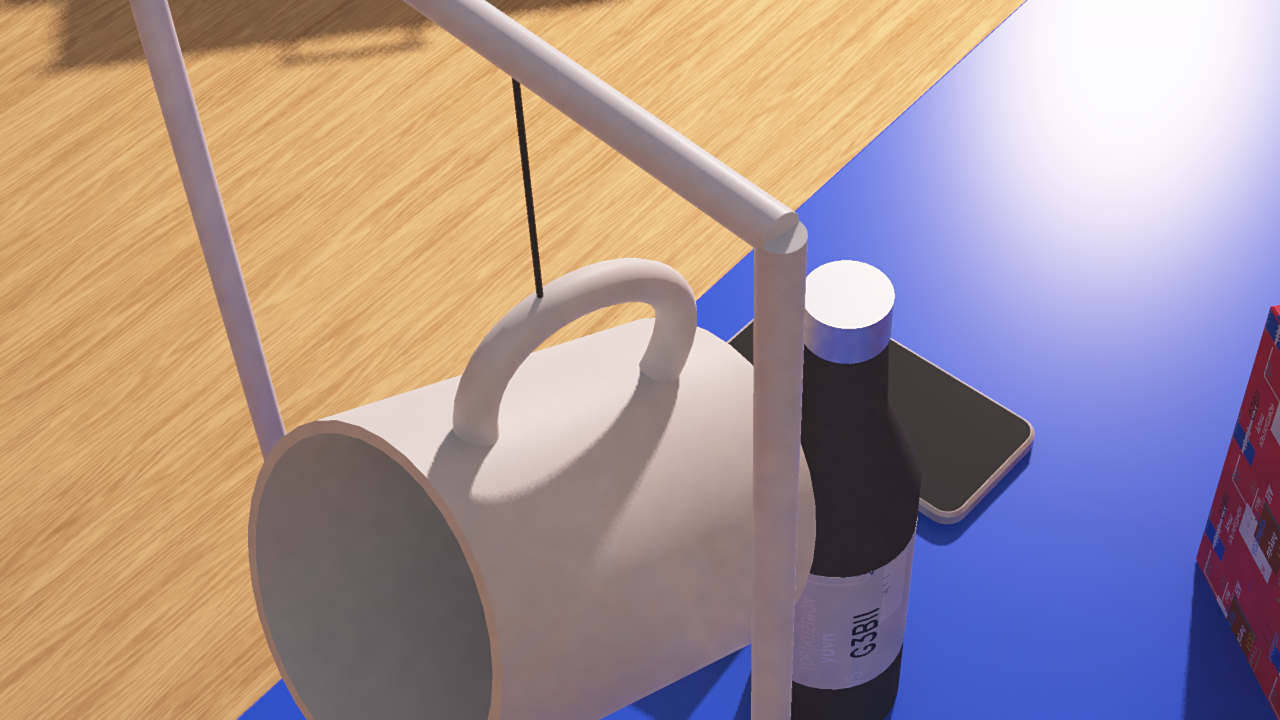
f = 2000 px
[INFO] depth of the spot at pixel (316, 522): 19.1 inches.
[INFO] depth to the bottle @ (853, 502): 27.0 inches.
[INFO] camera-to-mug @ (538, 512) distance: 16.9 inches.
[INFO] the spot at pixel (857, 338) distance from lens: 25.1 inches.
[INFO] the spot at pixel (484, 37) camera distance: 14.7 inches.
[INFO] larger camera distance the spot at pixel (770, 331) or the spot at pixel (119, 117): The spot at pixel (119, 117).
